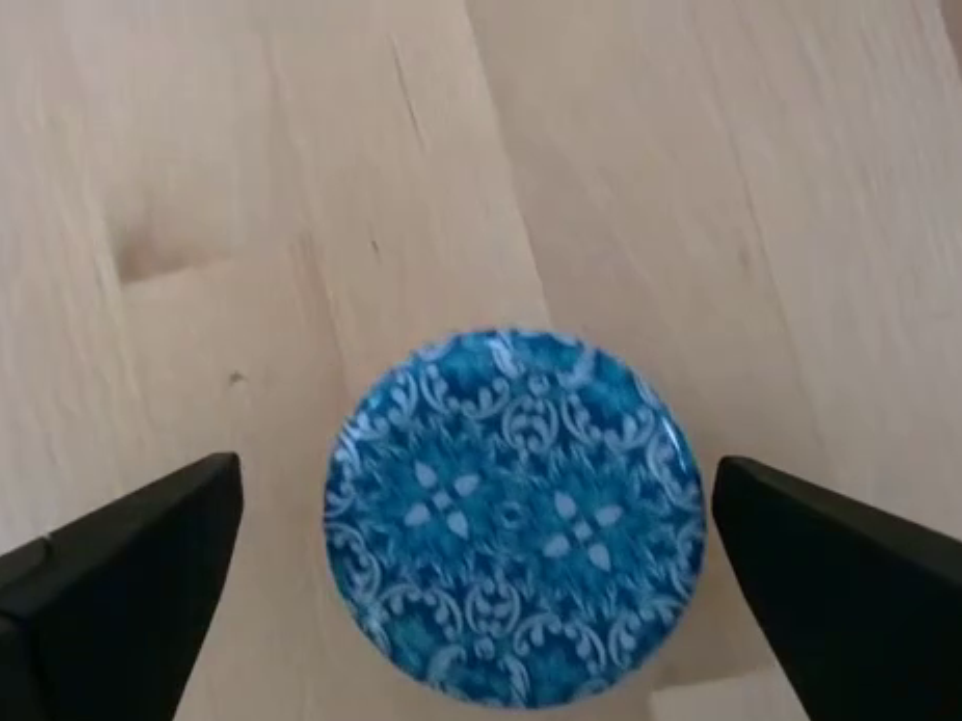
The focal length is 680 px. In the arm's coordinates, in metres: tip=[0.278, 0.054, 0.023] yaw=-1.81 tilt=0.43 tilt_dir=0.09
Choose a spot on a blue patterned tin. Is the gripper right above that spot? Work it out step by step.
Blue patterned tin: at (514, 545)
Going straight down, the gripper lands at: (489, 489)
Error right in the image ≈ 0.004 m
Error up in the image ≈ -0.008 m
Image right, in the arm's axes = (cos(yaw), sin(yaw)) = (cos(-1.81), sin(-1.81)) = (-0.237, -0.972)
Image up, in the arm's axes = (-sin(yaw), cos(yaw)) = (0.972, -0.237)
Move = error right × image right + error up × image up = 0.004 × (-0.237, -0.972) + (-0.008) × (0.972, -0.237) = (-0.009, -0.002) m
Goal = tip + move = (0.278, 0.054) + (-0.009, -0.002) = (0.269, 0.052) m
Length of the move = √((-0.009)² + (-0.002)²) = 0.009 m
Lined up (within 0.02 m)? 0.009 < 0.02, so yes
